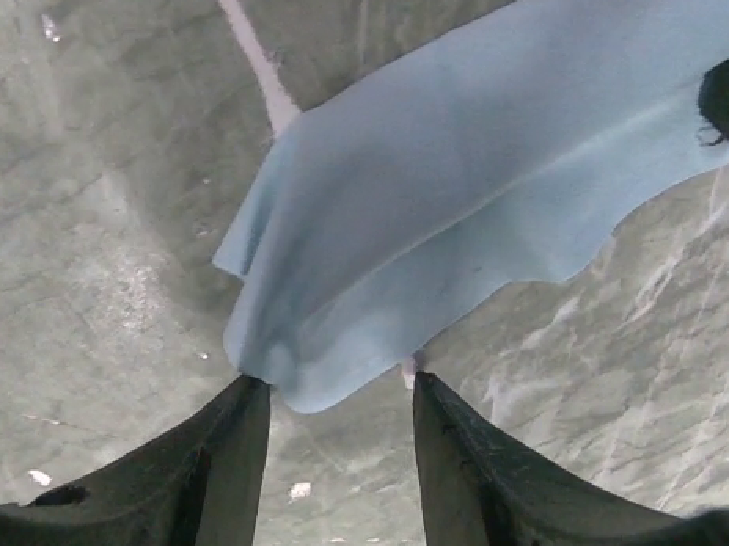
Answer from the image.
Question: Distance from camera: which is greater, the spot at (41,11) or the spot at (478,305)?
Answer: spot at (478,305)

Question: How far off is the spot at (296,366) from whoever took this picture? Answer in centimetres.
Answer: 14.2

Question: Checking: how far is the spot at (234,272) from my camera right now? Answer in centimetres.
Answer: 12.8

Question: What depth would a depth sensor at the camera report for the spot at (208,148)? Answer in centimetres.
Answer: 11.6

